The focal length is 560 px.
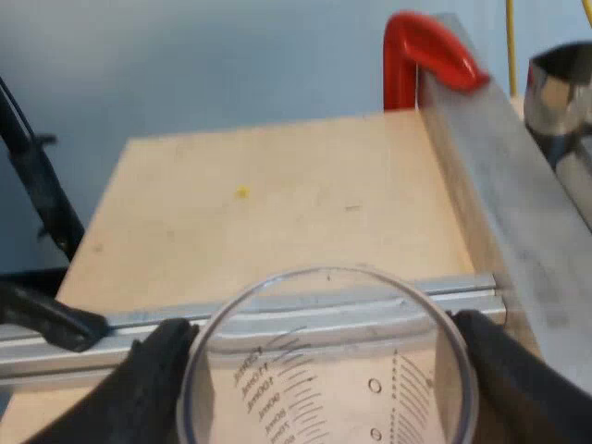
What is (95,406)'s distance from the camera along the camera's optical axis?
8.3 centimetres

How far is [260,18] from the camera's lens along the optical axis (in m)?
0.907

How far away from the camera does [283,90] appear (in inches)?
38.72

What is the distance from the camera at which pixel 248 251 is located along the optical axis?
39.3cm

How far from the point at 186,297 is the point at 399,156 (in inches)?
8.33

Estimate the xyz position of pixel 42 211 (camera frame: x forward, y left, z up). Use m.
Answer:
(0.722, 0.333, 0.032)

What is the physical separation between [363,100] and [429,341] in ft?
3.024

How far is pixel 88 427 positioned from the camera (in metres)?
0.077

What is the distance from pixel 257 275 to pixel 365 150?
0.166 metres

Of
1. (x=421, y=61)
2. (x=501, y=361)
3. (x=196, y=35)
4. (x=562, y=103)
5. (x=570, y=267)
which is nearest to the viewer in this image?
(x=501, y=361)

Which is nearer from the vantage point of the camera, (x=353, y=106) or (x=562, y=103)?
(x=562, y=103)

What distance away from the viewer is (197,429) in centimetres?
10.0

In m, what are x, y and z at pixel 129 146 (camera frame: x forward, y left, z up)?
(0.528, 0.163, 0.084)

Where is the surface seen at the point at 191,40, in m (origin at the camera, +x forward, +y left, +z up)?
(0.922, 0.183, 0.320)

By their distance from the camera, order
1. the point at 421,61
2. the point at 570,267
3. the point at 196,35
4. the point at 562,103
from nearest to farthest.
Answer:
the point at 570,267, the point at 562,103, the point at 421,61, the point at 196,35

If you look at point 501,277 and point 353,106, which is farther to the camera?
point 353,106

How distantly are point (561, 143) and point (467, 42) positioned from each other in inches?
7.04

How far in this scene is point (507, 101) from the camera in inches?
16.29

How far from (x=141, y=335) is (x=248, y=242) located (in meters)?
0.116

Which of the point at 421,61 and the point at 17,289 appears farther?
the point at 421,61

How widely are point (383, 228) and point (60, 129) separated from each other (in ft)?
2.641

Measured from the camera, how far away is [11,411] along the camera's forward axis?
312 mm

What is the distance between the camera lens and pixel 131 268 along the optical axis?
1.290ft
